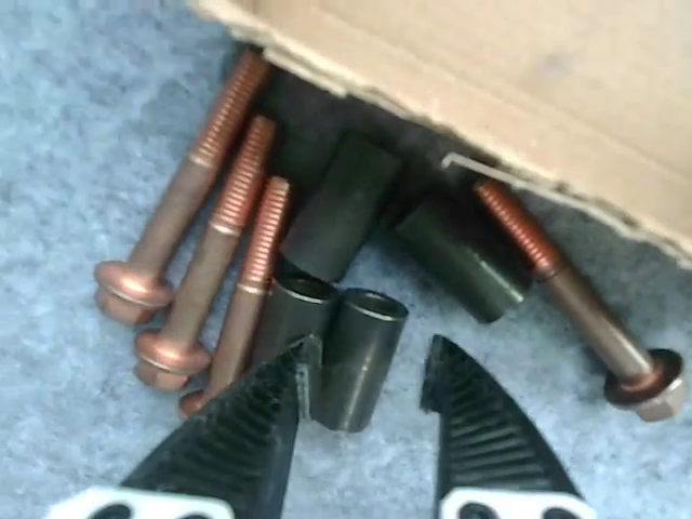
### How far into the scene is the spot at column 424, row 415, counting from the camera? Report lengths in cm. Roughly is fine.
14 centimeters

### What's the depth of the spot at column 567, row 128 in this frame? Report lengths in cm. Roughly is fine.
12 centimeters

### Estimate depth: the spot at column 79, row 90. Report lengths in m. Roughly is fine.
0.12 meters

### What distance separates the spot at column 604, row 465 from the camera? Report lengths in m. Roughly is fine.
0.14 meters

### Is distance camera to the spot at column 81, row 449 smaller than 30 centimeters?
yes

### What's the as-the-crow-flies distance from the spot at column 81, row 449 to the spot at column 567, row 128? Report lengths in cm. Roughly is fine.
16 centimeters

